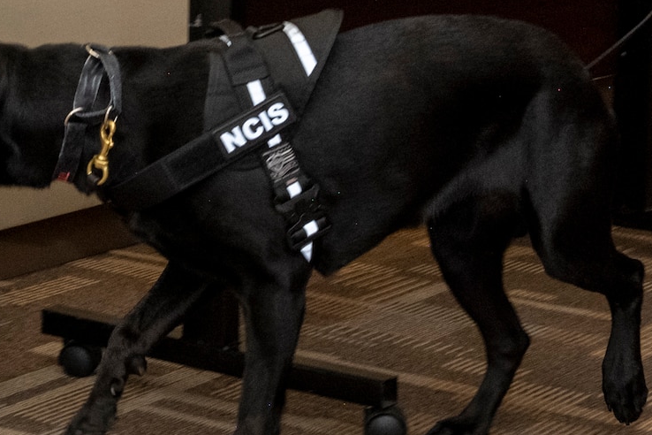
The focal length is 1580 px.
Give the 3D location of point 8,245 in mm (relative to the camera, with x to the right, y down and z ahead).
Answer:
(-711, 63, 3513)

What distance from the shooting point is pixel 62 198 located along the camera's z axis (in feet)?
11.9

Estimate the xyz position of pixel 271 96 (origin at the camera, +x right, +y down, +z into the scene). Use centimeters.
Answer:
(-8, -17, 221)

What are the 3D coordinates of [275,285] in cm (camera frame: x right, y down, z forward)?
(-7, 9, 223)

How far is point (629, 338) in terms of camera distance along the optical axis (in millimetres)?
2637

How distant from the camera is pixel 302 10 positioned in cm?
291

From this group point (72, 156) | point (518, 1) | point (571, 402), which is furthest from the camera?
point (518, 1)

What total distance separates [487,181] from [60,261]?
1.50 metres

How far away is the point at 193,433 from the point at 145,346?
20 cm

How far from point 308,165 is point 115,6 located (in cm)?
158

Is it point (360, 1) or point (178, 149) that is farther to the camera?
point (360, 1)

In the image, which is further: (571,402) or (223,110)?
(571,402)

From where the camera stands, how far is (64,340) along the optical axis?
2.92 m

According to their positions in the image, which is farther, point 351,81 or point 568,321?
point 568,321

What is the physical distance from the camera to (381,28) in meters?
2.35

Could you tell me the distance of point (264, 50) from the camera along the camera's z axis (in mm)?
2240

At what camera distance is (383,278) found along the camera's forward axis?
3548 mm

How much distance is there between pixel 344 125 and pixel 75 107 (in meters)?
0.40

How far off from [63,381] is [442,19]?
0.97 m

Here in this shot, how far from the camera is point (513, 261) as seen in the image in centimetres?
375

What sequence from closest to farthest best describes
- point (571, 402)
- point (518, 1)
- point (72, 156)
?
point (72, 156), point (571, 402), point (518, 1)

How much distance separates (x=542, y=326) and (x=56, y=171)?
54.9 inches

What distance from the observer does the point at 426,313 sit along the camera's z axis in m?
3.31
